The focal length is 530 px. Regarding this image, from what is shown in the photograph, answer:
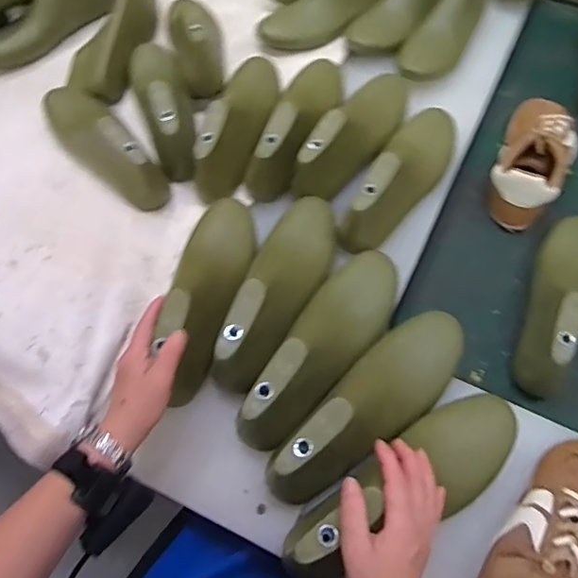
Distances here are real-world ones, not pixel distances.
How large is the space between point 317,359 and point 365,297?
0.10 metres

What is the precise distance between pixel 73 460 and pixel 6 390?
0.20 meters

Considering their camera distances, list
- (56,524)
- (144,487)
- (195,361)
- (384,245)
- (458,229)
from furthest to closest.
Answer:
1. (458,229)
2. (384,245)
3. (195,361)
4. (144,487)
5. (56,524)

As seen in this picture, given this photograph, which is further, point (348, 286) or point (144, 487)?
point (348, 286)

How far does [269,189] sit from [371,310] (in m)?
0.23

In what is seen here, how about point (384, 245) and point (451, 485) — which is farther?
point (384, 245)

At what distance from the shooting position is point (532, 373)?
2.020ft

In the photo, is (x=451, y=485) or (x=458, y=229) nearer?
(x=451, y=485)

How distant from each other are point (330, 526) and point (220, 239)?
346 mm

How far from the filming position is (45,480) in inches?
17.78

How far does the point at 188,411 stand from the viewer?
1.877 feet

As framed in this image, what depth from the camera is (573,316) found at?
1.903 feet

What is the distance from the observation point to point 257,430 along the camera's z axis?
1.771 feet

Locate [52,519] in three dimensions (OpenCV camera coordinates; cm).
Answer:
(-19.3, 18.9, 44.6)

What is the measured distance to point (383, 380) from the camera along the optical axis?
1.743 ft

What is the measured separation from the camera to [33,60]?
0.88 metres

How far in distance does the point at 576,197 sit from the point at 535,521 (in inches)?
19.80

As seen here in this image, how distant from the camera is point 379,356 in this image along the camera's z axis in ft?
1.77

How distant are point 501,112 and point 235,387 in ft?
2.13

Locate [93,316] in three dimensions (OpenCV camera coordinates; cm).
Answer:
(-22.7, 3.2, 62.8)

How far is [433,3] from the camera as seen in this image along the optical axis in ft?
2.80

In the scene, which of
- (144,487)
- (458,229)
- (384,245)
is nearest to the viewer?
(144,487)

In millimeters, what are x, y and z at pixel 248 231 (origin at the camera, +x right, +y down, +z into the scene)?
(-50, -72, 667)
